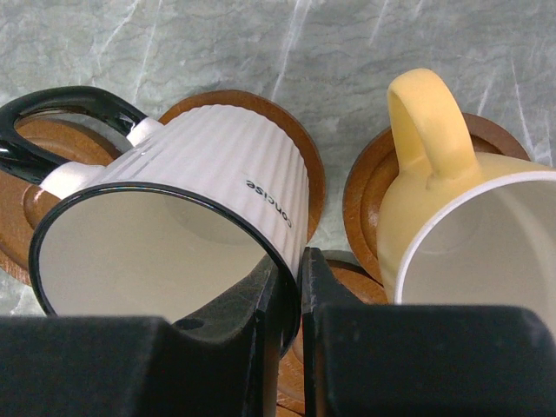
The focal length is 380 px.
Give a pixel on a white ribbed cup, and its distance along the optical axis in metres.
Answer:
(222,169), 0.116 metres

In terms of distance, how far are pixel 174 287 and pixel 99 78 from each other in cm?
13.5

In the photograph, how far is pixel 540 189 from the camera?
124mm

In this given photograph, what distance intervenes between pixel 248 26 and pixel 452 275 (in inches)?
6.76

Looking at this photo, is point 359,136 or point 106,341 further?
point 359,136

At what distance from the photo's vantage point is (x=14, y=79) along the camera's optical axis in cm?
23.1

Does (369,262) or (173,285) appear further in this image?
(369,262)

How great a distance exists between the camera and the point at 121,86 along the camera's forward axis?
0.223 metres

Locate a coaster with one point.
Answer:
[287, 130]

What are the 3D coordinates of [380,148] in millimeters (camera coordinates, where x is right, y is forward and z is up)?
(56, 202, 32)

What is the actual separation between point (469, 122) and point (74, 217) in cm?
18.6

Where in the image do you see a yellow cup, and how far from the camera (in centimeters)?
(492, 226), 18.7 centimeters

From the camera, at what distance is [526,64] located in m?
0.190

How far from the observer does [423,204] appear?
0.389 ft

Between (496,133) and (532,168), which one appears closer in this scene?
(532,168)

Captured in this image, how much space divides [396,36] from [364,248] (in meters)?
0.118

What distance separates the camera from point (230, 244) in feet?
0.612

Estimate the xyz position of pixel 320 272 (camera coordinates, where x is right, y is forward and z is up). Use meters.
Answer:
(0.012, 0.108, -0.018)

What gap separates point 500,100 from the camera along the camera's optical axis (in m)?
0.196

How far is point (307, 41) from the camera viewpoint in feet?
0.665
